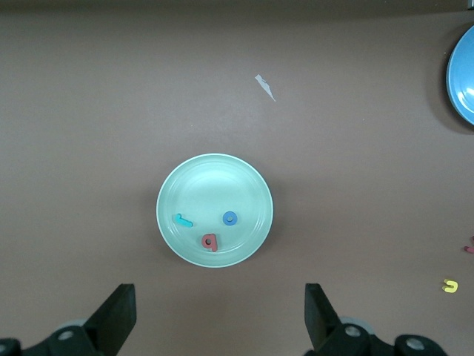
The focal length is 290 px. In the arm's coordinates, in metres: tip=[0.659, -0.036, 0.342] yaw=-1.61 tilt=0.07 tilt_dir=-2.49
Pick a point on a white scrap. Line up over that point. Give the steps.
White scrap: pixel (259, 78)
Going straight down, the gripper lands at: (224, 188)
Error right in the image ≈ 0.064 m
Error up in the image ≈ 0.189 m
Image right, in the arm's axes = (cos(yaw), sin(yaw)) = (cos(-1.61), sin(-1.61)) = (-0.039, -0.999)
Image up, in the arm's axes = (-sin(yaw), cos(yaw)) = (0.999, -0.039)
Move = error right × image right + error up × image up = 0.064 × (-0.039, -0.999) + 0.189 × (0.999, -0.039) = (0.186, -0.071) m
Target = tip + move = (0.659, -0.036) + (0.186, -0.071) = (0.845, -0.107) m
Length of the move = √(0.186² + (-0.071)²) = 0.199 m
Lined up before moving (within 0.02 m)? 0.199 ≥ 0.02, so no
